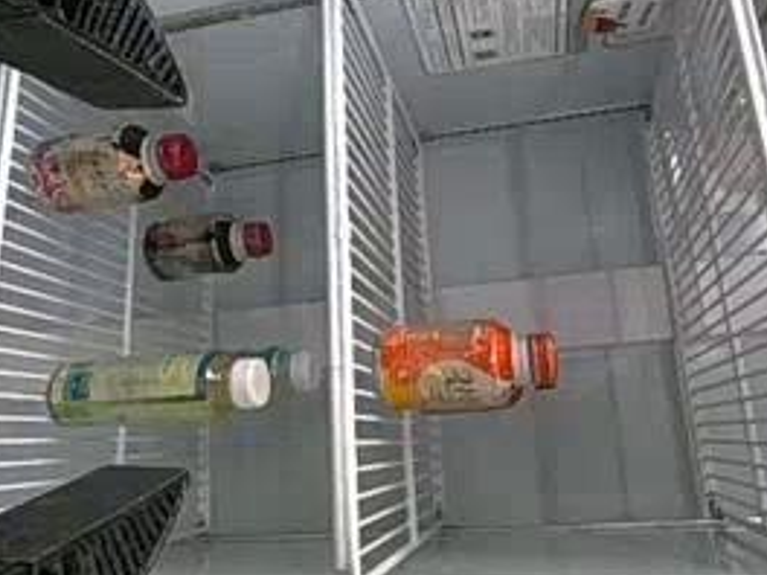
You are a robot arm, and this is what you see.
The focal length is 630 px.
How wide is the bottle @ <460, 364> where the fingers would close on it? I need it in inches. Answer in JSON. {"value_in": 2.5}
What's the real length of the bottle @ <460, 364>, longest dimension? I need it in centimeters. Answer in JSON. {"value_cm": 12.8}
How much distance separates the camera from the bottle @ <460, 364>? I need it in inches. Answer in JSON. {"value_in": 17.9}
